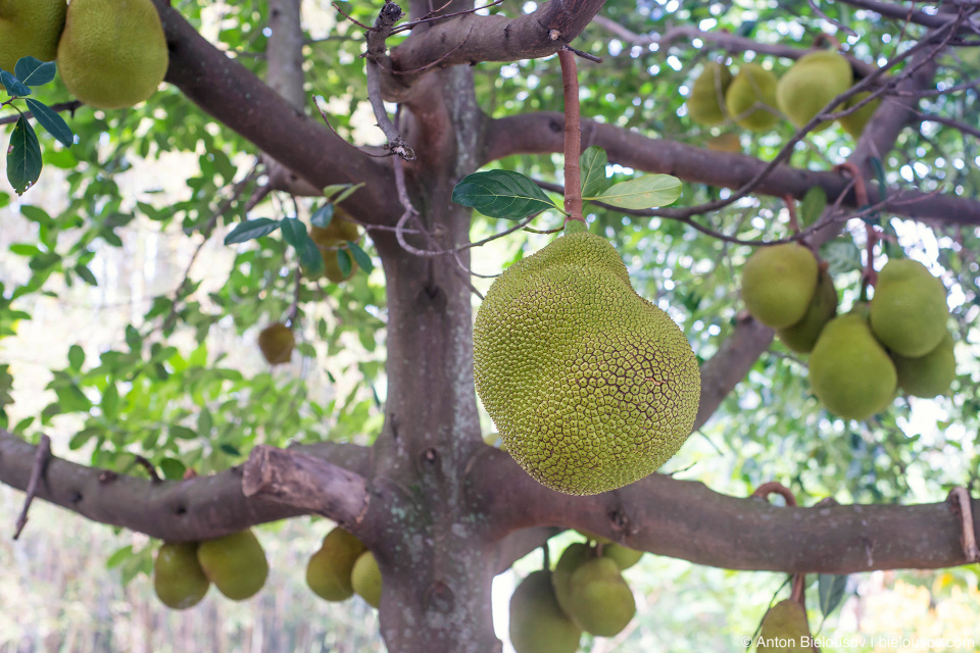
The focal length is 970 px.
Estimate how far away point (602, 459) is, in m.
0.985
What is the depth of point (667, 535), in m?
1.533
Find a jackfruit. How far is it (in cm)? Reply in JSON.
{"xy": [583, 368], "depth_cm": 99.9}
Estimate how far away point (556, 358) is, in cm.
103.0
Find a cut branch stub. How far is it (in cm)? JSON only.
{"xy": [305, 484], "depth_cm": 145.6}
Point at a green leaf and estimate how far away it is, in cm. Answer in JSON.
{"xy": [501, 195], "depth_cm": 108.8}
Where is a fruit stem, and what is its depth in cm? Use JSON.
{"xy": [571, 138], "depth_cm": 108.6}
